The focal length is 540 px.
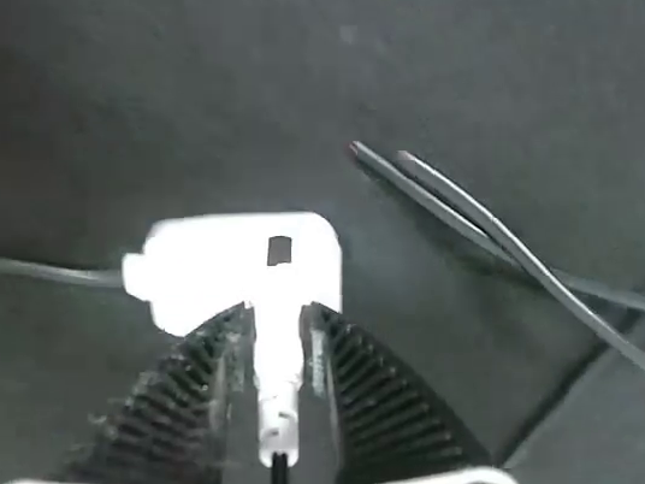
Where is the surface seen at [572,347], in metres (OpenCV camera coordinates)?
(0.085, 0.036, 0.188)

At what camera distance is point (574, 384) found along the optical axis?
19.2cm

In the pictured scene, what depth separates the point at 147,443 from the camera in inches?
3.48

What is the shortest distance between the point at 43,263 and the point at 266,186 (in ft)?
0.221

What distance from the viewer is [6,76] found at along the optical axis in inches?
5.37

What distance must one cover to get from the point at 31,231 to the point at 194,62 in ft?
0.215

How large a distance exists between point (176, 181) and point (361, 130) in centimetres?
5.3

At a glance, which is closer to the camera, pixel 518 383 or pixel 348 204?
pixel 348 204

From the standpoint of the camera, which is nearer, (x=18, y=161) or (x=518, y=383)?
(x=18, y=161)

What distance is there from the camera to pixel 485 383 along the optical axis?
0.189 meters

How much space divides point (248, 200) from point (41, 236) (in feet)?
0.192

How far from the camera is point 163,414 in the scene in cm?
9.4

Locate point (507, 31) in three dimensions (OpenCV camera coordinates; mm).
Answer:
(49, -56, 148)

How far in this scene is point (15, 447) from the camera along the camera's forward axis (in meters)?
0.177

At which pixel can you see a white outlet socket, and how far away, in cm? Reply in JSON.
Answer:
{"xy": [236, 270], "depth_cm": 15.2}

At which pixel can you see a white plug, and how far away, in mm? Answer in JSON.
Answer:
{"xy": [277, 383], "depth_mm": 124}

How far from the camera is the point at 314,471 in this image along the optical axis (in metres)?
0.194

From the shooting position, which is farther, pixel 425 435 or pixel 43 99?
pixel 43 99

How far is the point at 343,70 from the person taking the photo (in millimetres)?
146
